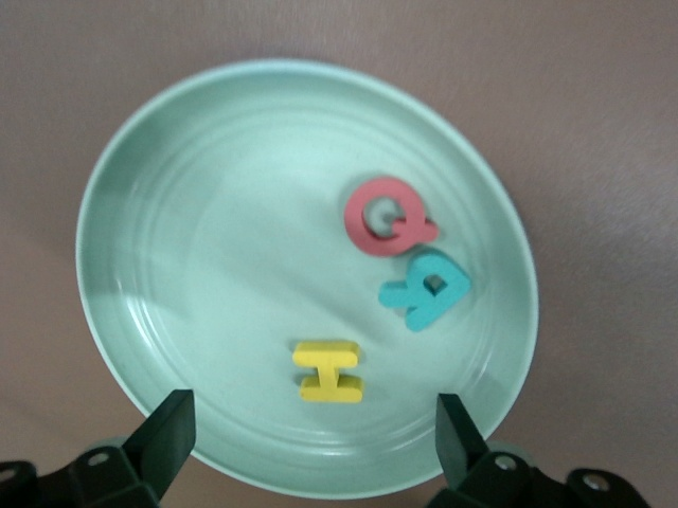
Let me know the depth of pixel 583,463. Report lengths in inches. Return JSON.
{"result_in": 8.0}
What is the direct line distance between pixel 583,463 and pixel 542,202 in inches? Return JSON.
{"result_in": 5.4}
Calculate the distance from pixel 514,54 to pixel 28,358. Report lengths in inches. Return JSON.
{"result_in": 12.0}
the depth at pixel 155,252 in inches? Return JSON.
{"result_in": 7.8}
